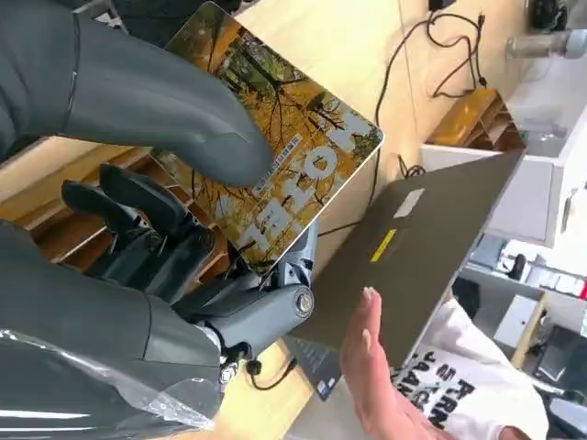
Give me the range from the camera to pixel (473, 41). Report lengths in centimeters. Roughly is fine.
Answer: 76 cm.
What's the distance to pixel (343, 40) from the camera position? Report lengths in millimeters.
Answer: 505 mm.
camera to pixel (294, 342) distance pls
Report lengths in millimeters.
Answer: 611 mm.
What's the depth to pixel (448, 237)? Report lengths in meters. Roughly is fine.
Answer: 0.48 m.
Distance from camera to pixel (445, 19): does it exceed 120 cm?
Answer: No.
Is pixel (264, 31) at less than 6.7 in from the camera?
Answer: No.
